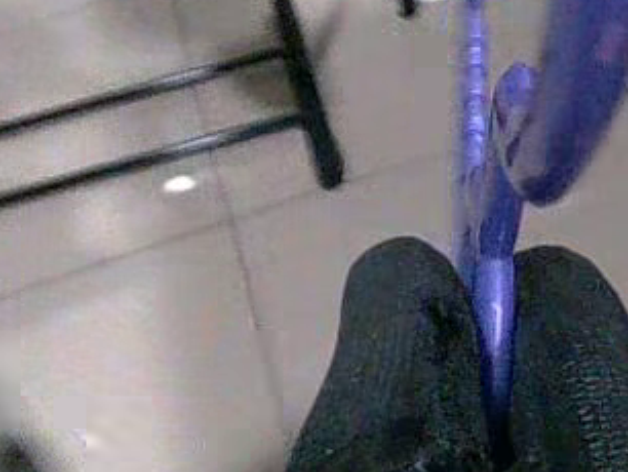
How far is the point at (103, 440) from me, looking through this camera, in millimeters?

890

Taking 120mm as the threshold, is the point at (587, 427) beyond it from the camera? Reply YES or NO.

NO

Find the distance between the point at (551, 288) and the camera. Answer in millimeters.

79

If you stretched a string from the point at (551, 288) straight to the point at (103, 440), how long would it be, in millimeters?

870

